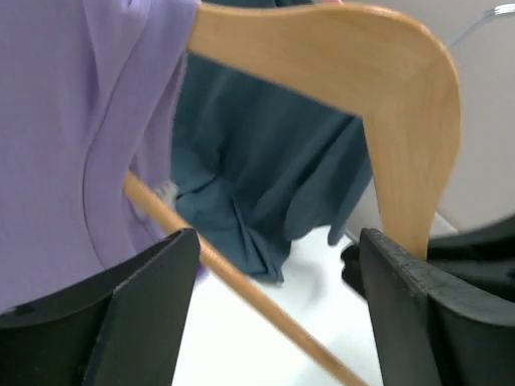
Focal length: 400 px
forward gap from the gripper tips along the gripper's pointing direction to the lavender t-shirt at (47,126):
4.7 cm
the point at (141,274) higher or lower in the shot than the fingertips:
lower
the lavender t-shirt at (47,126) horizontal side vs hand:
left
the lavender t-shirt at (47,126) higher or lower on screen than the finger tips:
higher
